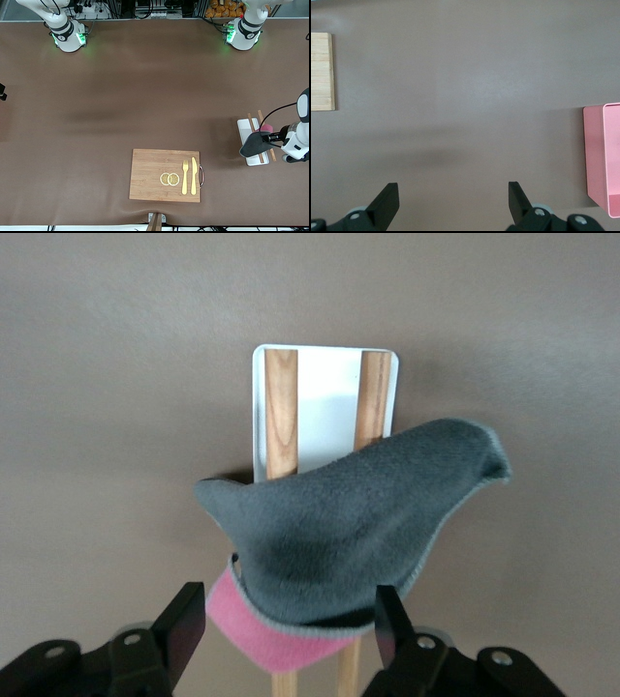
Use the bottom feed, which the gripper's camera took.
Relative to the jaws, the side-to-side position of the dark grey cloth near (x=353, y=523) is 29 mm right.
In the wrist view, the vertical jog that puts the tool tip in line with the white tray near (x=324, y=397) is 105 mm up.
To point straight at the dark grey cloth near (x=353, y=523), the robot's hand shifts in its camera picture up.
